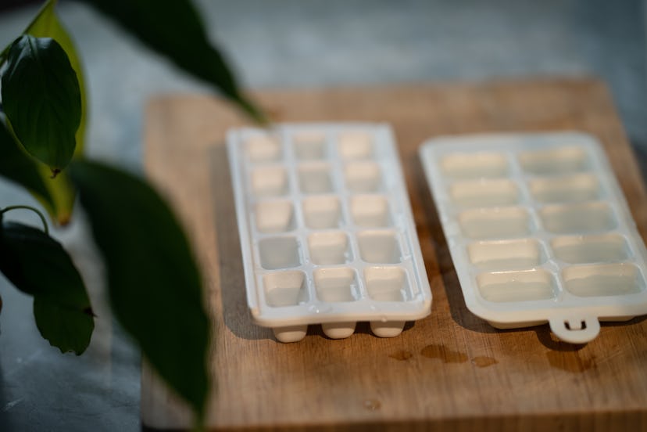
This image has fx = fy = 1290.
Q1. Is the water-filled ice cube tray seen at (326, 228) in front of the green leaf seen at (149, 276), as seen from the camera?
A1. no

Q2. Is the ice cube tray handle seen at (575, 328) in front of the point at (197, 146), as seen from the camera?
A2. yes

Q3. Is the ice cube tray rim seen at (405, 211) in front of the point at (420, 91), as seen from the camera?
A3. yes

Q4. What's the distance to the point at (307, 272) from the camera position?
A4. That's 79.3 cm.

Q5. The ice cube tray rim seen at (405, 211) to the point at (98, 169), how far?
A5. It comes to 28.8 cm.

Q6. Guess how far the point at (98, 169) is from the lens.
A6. The point at (98, 169) sits about 60.3 cm away.

